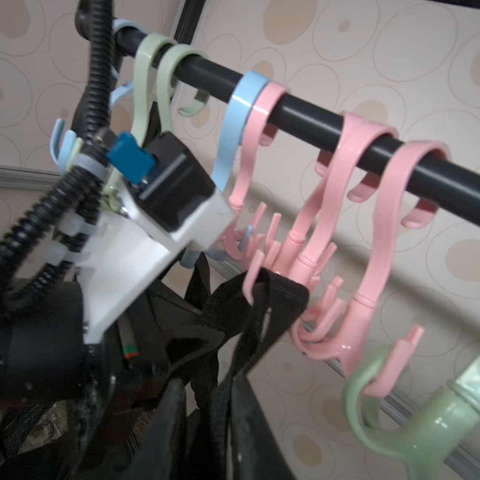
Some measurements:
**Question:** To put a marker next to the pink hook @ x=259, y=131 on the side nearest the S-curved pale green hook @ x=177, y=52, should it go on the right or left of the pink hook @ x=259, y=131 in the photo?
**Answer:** Left.

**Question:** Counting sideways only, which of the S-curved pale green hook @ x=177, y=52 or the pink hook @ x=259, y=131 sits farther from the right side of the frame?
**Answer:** The S-curved pale green hook.

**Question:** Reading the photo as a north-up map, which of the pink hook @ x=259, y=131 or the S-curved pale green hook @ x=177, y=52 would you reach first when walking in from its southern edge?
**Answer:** The pink hook.

